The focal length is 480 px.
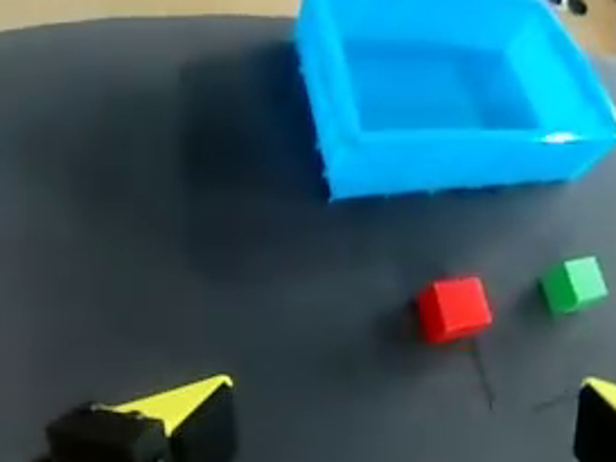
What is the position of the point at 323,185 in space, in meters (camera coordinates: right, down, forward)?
(0.010, -0.030, 0.312)

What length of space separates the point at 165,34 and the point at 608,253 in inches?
15.80

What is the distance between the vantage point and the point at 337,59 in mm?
268

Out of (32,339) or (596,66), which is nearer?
(32,339)

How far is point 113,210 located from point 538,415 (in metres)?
0.293

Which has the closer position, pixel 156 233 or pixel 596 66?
pixel 156 233

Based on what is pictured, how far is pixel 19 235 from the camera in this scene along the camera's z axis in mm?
260

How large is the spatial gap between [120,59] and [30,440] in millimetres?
272

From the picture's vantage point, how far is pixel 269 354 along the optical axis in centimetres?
25.6

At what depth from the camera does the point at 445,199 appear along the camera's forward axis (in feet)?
1.056

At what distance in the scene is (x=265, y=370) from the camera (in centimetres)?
25.2

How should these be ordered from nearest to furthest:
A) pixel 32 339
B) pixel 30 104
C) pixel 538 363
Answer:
1. pixel 32 339
2. pixel 538 363
3. pixel 30 104

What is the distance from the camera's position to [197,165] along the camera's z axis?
0.997 feet

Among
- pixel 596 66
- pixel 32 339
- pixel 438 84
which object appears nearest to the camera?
pixel 32 339

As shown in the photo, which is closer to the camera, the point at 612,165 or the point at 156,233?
the point at 156,233

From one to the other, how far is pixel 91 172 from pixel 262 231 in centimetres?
12.2

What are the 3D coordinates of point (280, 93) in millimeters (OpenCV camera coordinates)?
(-22, -101, 344)

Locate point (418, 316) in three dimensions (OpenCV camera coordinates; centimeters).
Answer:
(6.6, 5.2, 27.9)

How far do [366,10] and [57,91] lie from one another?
249mm

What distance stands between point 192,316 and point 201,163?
10.2cm

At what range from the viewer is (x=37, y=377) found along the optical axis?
226mm

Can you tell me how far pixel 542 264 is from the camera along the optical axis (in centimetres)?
31.0

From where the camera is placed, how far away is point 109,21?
0.352 metres
